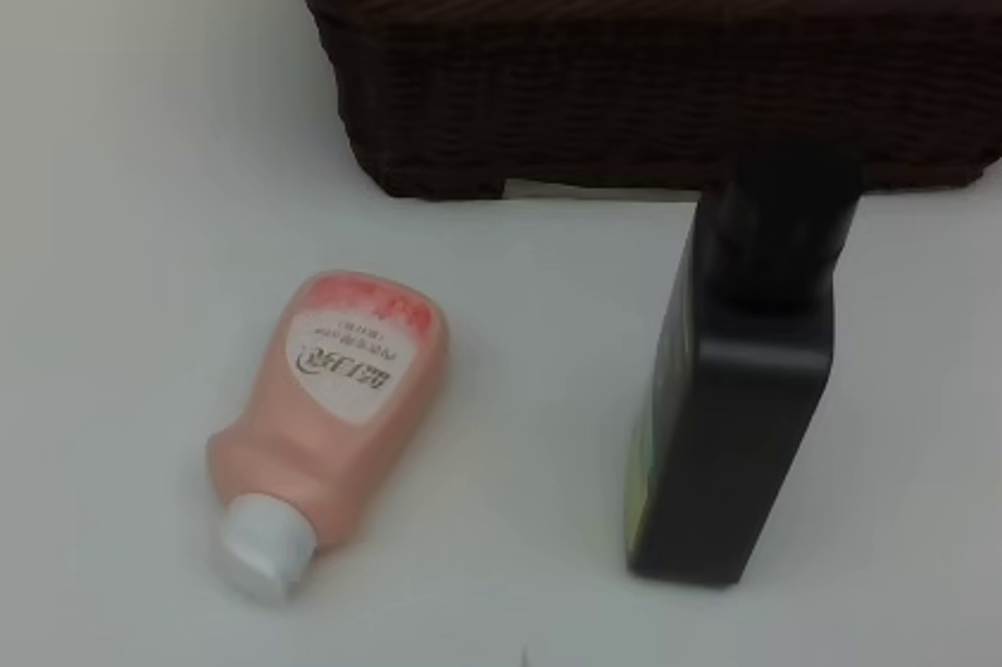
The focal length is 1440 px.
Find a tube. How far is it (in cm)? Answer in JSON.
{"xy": [322, 425], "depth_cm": 42.7}
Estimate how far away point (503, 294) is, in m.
0.503
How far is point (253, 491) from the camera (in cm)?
41.5
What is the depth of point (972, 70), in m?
0.481
